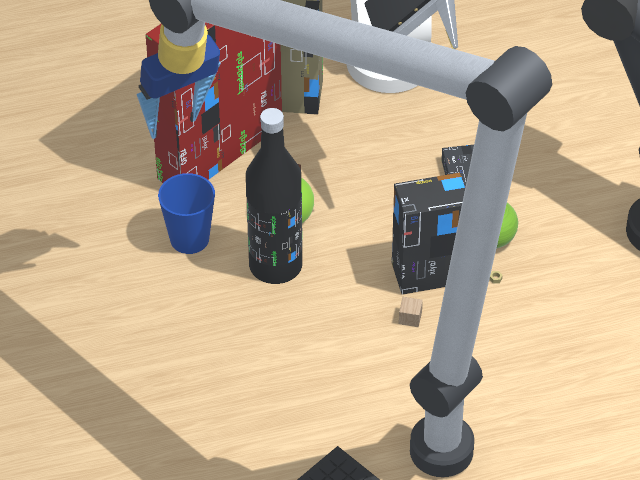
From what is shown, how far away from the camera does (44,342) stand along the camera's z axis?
317.5cm

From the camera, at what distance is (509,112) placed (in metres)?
2.444

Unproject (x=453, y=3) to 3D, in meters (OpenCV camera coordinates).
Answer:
(0.172, -0.306, 2.983)

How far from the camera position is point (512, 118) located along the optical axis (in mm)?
2447

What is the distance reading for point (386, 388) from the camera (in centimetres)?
312.2

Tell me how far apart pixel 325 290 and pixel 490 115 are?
0.810m

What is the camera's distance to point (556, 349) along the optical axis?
316.5 centimetres

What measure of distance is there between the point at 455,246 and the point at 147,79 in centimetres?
45.7

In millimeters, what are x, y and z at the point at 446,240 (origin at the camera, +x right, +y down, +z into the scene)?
(173, 1, 3159)

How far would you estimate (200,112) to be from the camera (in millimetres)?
3253

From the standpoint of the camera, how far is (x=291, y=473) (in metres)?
3.032

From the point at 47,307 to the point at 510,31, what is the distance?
0.868 m

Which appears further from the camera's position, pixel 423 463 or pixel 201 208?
pixel 201 208

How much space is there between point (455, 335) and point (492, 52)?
2.754ft

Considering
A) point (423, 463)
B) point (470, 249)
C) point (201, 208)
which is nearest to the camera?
point (470, 249)

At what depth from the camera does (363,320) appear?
10.495 feet

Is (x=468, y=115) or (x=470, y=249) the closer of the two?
(x=470, y=249)
